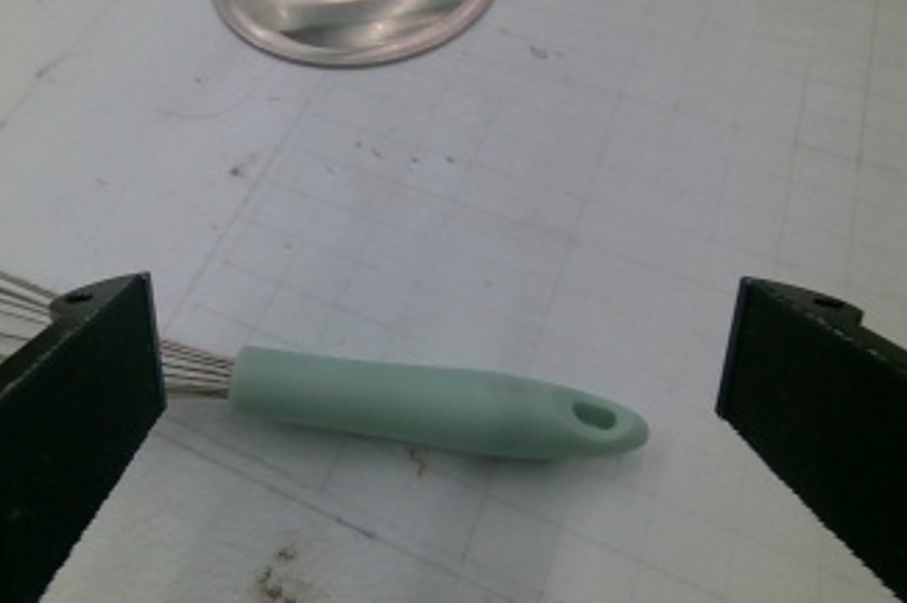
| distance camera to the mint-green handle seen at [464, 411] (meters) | 0.178 |
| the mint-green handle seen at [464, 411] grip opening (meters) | 0.023 |
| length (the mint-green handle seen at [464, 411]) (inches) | 4.9 |
